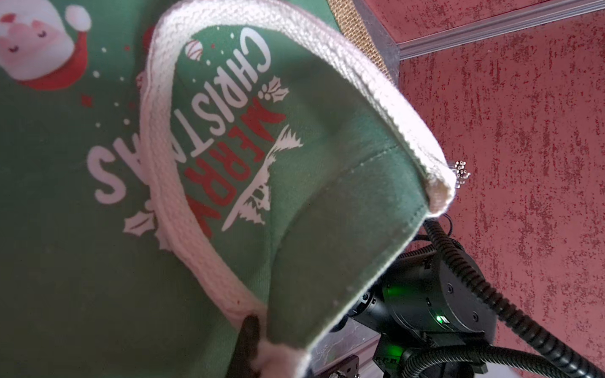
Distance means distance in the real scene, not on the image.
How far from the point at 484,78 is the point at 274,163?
80.1 cm

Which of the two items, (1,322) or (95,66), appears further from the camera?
(95,66)

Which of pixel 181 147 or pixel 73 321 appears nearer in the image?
pixel 73 321

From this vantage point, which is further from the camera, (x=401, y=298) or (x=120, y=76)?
(x=401, y=298)

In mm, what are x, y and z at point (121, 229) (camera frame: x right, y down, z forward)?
(-69, 14, 101)

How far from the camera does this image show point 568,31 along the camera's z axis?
0.67m

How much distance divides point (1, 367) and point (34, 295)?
0.02 m

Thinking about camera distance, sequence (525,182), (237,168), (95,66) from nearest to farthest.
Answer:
1. (95,66)
2. (237,168)
3. (525,182)

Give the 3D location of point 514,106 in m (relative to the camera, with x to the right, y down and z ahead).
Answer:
(0.484, -0.182, 0.714)

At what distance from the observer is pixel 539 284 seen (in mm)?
665

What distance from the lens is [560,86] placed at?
26.41 inches

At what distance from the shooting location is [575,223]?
0.64 m

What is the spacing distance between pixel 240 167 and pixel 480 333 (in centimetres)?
22.7

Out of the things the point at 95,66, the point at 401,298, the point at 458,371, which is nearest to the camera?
the point at 95,66

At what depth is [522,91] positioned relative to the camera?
707 mm

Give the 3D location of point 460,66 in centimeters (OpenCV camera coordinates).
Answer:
(40.7, -30.4, 78.3)

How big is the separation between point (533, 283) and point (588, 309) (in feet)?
0.26

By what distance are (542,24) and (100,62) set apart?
911mm

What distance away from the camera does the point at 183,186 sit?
0.12 metres

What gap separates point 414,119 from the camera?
10.6 centimetres

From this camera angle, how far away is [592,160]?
25.05 inches

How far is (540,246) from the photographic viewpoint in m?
0.67

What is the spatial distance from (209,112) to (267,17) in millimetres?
49
